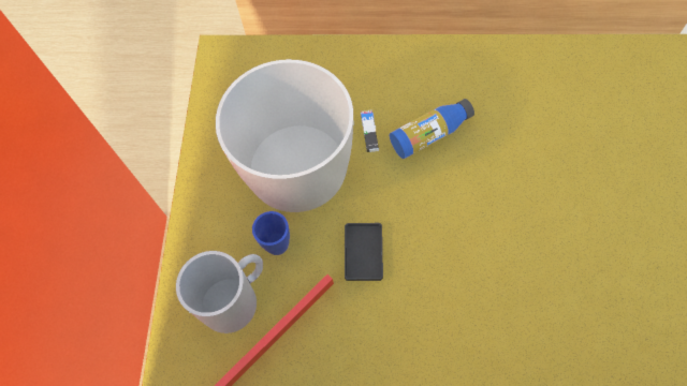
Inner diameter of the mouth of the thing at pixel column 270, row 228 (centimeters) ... 4.3cm
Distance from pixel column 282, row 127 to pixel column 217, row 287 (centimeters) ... 26.9cm
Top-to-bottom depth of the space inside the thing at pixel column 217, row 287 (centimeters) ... 10.2cm
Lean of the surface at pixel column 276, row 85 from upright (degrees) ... 5°
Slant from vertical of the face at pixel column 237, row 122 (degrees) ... 6°
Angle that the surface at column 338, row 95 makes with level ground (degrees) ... 86°
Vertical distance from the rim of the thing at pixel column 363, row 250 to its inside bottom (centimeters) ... 0.8cm
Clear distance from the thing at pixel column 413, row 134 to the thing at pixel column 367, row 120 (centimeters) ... 1.9cm
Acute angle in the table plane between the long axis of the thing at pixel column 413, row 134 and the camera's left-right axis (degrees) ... 30°
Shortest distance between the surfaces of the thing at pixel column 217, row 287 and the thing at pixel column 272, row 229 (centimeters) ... 1.7cm
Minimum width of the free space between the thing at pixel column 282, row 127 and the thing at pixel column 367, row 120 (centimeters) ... 3.2cm
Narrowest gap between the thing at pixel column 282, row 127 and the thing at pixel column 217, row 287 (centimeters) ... 8.4cm
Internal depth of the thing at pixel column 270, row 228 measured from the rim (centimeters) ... 5.8cm
